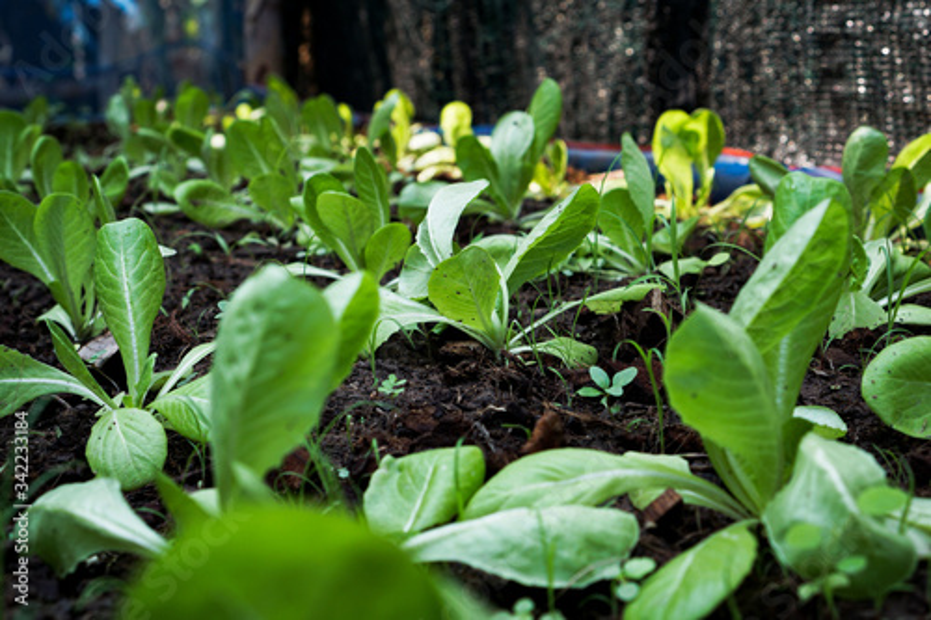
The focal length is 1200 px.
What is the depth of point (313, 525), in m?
0.363
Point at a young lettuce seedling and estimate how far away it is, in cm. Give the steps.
Location: (490, 274)
Edge pixels: (382, 289), (654, 285)
Apparent size = sqrt((654 - 382)^2 + (289 - 285)^2) = 272 px
Real size ≈ 14.2 cm
Depth = focal length * real size / apparent size = 1200 * 14.2 / 272 = 62.6 cm
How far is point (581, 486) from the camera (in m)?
0.485
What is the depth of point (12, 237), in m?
0.691
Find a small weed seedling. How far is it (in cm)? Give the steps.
Location: (607, 386)
Edge pixels: (580, 395), (635, 375)
Apparent size = sqrt((635 - 580)^2 + (395 - 375)^2) = 59 px
Real size ≈ 3.0 cm
Depth = focal length * real size / apparent size = 1200 * 3.0 / 59 = 61.0 cm
